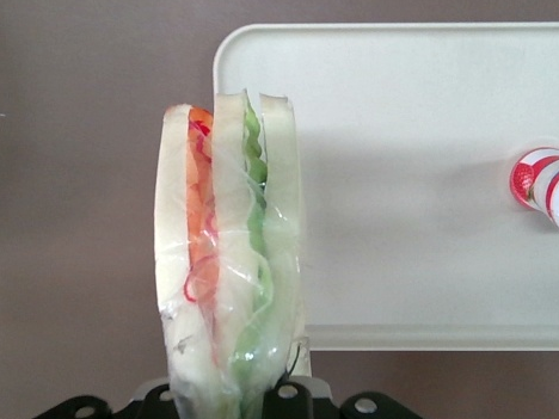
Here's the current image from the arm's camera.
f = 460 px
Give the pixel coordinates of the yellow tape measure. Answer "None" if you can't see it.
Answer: None
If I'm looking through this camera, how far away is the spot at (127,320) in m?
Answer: The image puts the spot at (127,320) at a depth of 0.406 m.
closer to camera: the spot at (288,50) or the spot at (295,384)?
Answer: In the depth comparison of the spot at (288,50) and the spot at (295,384), the closer one is the spot at (295,384).
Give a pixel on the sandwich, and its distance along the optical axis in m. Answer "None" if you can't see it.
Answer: (227,264), 0.129 m
